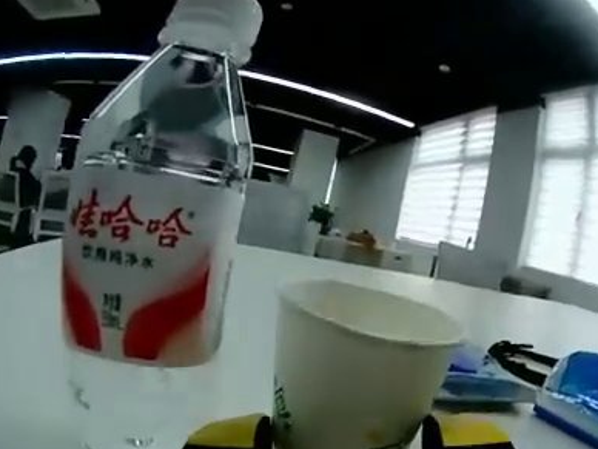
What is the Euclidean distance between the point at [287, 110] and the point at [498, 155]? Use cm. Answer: 346.7 cm
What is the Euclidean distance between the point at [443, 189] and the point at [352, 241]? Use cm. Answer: 133.8 cm
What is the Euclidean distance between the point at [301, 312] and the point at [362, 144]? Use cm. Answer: 623.8 cm
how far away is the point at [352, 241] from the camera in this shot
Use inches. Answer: 135.7 in
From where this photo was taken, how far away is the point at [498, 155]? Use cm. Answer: 282.0 cm
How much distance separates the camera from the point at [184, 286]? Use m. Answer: 0.075 m
